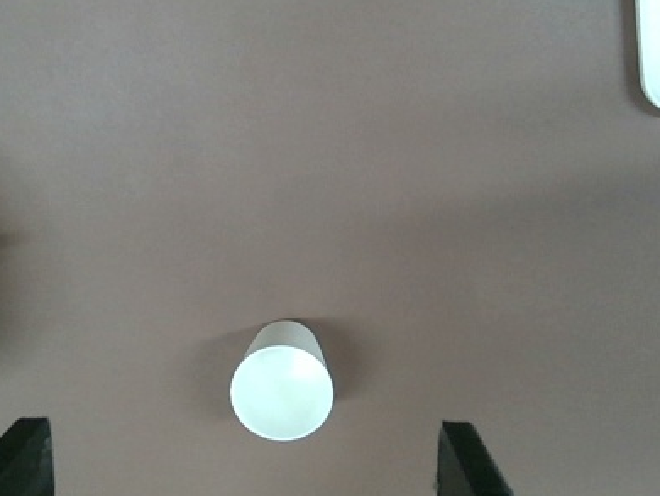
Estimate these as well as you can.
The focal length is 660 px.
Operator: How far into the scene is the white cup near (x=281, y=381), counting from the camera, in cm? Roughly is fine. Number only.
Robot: 48
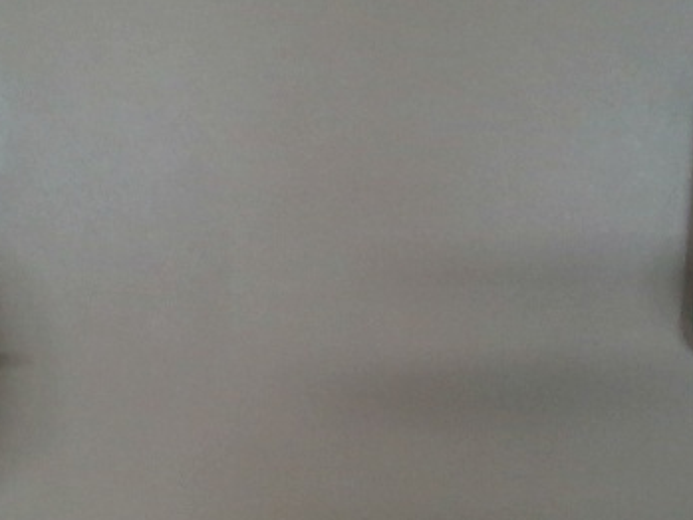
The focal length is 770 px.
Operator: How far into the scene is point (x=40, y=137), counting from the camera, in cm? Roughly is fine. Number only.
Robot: 57
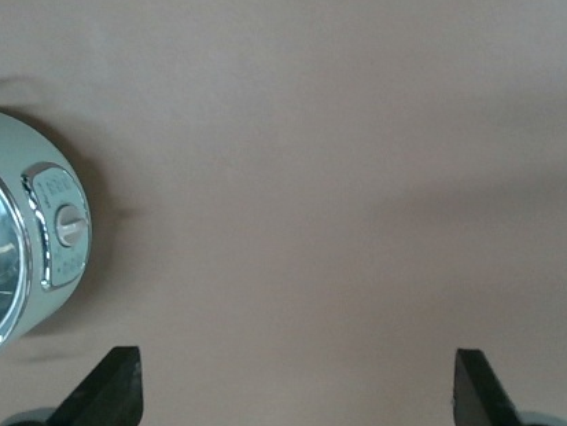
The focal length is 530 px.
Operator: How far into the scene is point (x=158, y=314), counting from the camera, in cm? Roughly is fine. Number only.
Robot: 64
